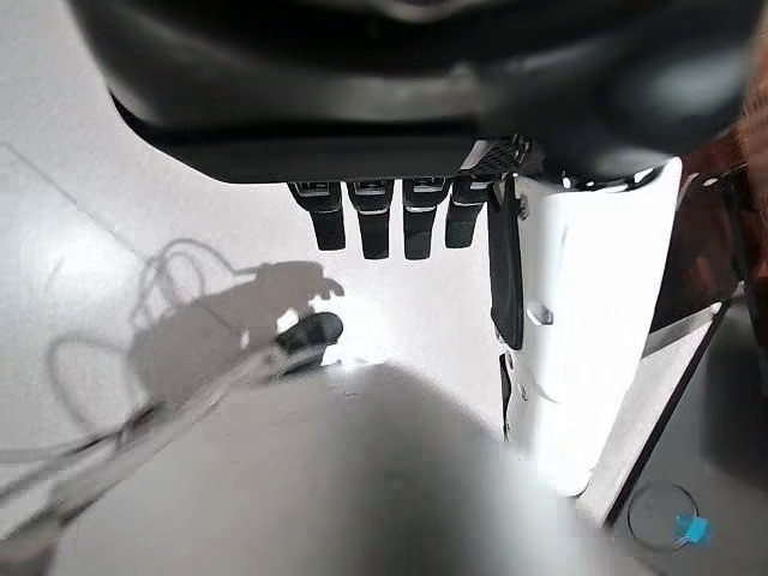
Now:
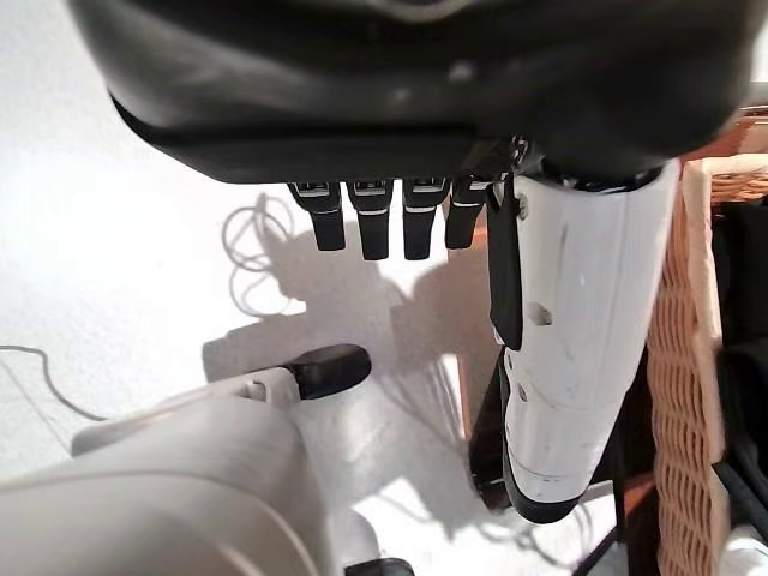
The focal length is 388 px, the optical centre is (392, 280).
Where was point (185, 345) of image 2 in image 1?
[357, 269]
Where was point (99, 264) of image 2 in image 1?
[266, 215]
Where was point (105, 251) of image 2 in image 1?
[268, 203]
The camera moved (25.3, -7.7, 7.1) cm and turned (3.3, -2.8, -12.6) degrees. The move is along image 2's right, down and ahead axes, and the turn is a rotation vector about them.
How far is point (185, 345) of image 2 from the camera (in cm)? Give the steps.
In image 1: (357, 269)
Lens distortion: small
With the camera's turn undone = (357, 269) rotated by (-3.3, 2.8, 12.6) degrees = (377, 286)
Parallax in x = 377 - 185 = 192 px
Pixels from centre = 377 - 392 = -15 px
Depth = (focal length * move right - pixels from centre * move ahead) / parallax = (388 * 25.3 - (-15) * 7.1) / 192 = (9816.4 - (-106.5)) / 192 = 9922.9 / 192 = 51.7 cm
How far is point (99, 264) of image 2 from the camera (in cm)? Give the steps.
In image 1: (266, 215)
Lens distortion: small
With the camera's turn undone = (266, 215) rotated by (-3.3, 2.8, 12.6) degrees = (302, 215)
Parallax in x = 302 - 99 = 203 px
Pixels from centre = 302 - 392 = -90 px
Depth = (focal length * move right - pixels from centre * move ahead) / parallax = (388 * 25.3 - (-90) * 7.1) / 203 = (9816.4 - (-639)) / 203 = 10455.4 / 203 = 51.5 cm
